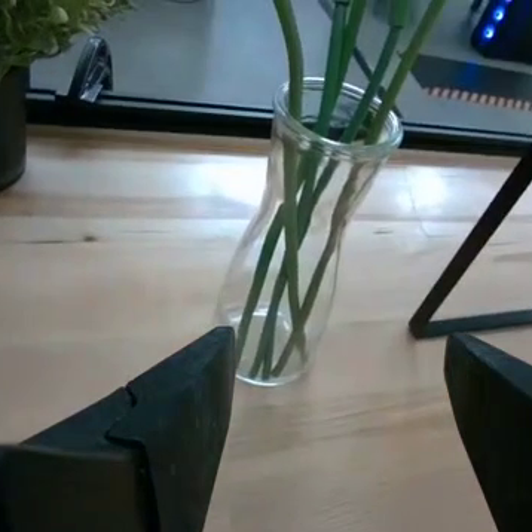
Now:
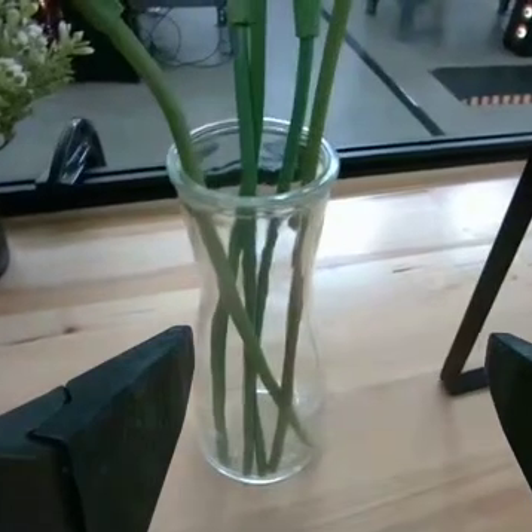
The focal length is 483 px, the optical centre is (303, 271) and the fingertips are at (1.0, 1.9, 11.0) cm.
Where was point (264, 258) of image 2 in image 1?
[315, 194]
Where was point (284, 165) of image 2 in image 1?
[350, 125]
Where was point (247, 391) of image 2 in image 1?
[274, 307]
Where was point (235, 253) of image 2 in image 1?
[298, 182]
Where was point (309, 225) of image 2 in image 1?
[358, 178]
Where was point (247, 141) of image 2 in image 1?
[327, 99]
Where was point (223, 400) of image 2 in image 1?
[252, 312]
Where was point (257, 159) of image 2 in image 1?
[330, 116]
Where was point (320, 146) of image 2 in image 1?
[387, 115]
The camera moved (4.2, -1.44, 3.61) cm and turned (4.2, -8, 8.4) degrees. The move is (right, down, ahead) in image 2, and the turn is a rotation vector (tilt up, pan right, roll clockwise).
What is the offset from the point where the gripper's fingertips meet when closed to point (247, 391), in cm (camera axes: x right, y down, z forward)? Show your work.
In image 1: (274, 307)
Lens distortion: small
With the camera's turn undone = (274, 307) rotated by (-4.2, 8, -8.4) degrees = (350, 342)
Disparity in x = 350 - 247 = 103 px
Pixels from centre = 350 - 303 = 47 px
Depth = (focal length * move right - pixels from centre * move ahead) / disparity = (483 * 4.2 - 47 * 3.61) / 103 = (2028.6 - 169.67) / 103 = 1858.93 / 103 = 18.0 cm
Right of the camera = (x - centre x) * depth / focal length = (247 - 303) * 18.0 / 483 = -2.1 cm
Down from the camera = (y - centre y) * depth / focal length = (391 - 271) * 18.0 / 483 = 4.5 cm
From the fingertips = (right, down, depth) - fingertips = (-2.1, 4.5, 18.0) - (1.0, 1.9, 11.0) = (-3.1, 2.6, 7.0) cm
Between the fingers? no
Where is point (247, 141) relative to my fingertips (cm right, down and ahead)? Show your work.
In image 1: (327, 99)
Lens distortion: small
With the camera's turn undone = (327, 99) rotated by (-4.2, 8, -8.4) degrees = (371, 129)
Disparity in x = 371 - 247 = 124 px
Pixels from centre = 371 - 303 = 68 px
Depth = (focal length * move right - pixels from centre * move ahead) / disparity = (483 * 4.2 - 68 * 3.61) / 124 = (2028.6 - 245.48) / 124 = 1783.12 / 124 = 14.4 cm
Right of the camera = (x - centre x) * depth / focal length = (247 - 303) * 14.4 / 483 = -1.7 cm
Down from the camera = (y - centre y) * depth / focal length = (141 - 271) * 14.4 / 483 = -3.9 cm
From the fingertips = (right, down, depth) - fingertips = (-1.7, -3.9, 14.4) - (1.0, 1.9, 11.0) = (-2.7, -5.8, 3.4) cm
Between the fingers? no
